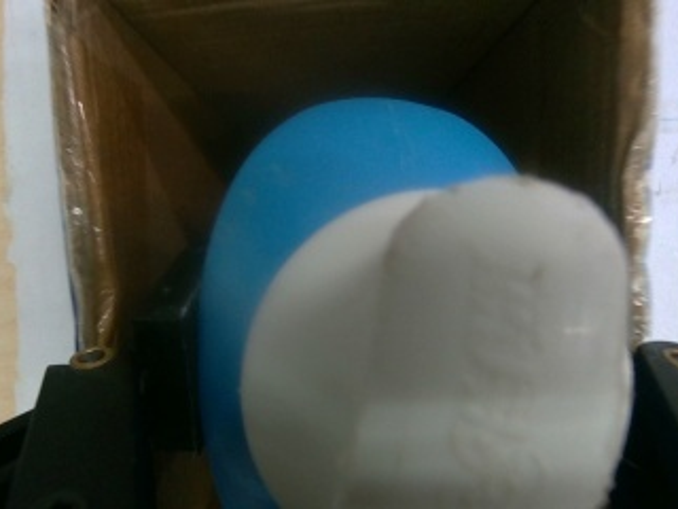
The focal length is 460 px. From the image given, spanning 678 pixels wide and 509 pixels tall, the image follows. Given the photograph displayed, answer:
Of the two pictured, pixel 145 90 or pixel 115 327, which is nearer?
pixel 115 327

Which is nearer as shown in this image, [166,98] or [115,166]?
[115,166]

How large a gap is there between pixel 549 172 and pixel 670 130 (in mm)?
200

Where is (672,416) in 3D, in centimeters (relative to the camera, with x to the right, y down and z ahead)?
(4.7, 2.3, 6.7)

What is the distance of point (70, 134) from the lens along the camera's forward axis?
0.078 m

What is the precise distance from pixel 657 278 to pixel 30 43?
1.169 feet

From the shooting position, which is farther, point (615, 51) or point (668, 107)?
point (668, 107)

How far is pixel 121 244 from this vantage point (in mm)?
89

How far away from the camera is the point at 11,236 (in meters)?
0.246

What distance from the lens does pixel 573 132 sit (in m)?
0.093

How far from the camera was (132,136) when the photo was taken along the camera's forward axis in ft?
0.319

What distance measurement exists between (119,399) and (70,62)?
0.058 metres

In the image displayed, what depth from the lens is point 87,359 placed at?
72 mm

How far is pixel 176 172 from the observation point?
0.123m

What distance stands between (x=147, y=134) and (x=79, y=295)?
42mm

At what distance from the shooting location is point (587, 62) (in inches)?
3.42

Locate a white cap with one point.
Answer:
(393, 319)

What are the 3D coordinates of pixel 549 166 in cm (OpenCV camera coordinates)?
(4.3, -1.8, 9.6)
